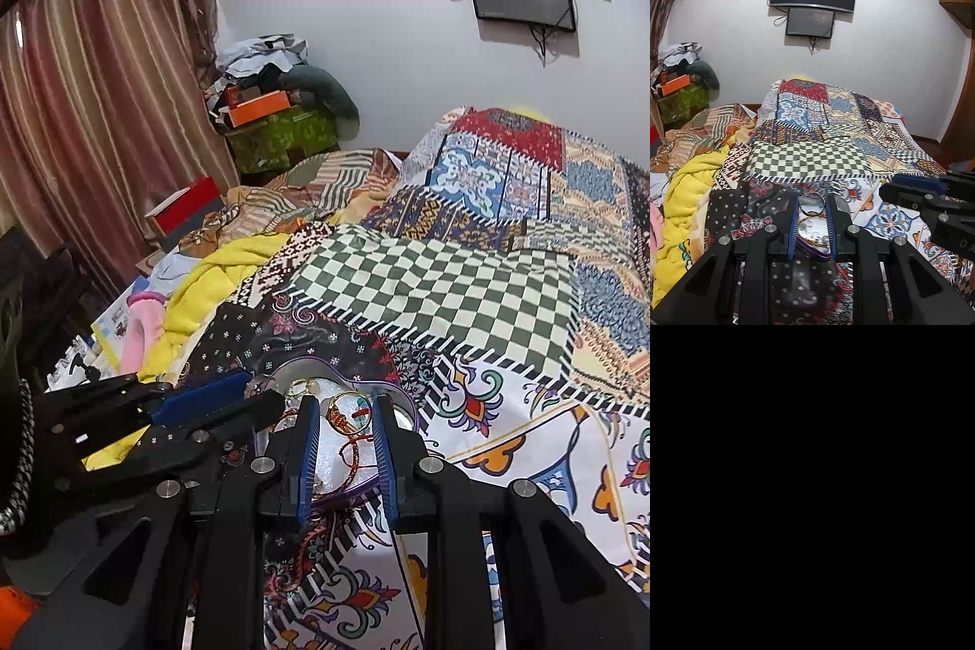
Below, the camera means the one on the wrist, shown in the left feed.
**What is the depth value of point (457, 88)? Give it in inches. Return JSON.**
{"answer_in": 37.7}

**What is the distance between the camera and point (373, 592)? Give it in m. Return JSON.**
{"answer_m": 0.123}

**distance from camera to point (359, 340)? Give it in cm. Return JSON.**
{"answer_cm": 24.2}

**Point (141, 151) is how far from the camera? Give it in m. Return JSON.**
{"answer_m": 1.232}

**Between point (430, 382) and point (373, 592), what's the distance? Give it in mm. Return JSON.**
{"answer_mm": 140}

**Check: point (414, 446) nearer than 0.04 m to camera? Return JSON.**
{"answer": false}

